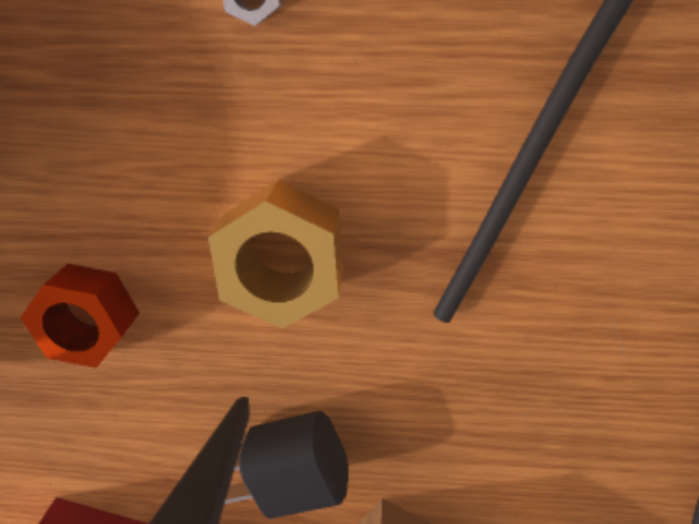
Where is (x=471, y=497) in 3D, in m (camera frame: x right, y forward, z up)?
(0.043, 0.204, -0.082)

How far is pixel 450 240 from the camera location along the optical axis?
16.0 cm

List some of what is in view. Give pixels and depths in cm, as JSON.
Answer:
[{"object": "charger", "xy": [292, 465], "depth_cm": 17.4}, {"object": "nut", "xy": [268, 283], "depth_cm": 16.2}]

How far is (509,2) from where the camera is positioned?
5.20 inches

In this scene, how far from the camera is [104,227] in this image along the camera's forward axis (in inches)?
6.57

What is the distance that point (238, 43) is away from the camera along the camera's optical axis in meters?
0.141

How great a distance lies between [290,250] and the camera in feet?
0.543

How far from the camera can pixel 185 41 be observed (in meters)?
0.142

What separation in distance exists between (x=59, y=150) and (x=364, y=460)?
0.136 meters

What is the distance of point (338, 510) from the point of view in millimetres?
211

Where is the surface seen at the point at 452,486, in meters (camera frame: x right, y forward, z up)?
(0.036, 0.202, -0.077)

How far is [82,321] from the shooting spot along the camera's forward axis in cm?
18.2

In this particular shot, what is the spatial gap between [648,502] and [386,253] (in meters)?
0.129
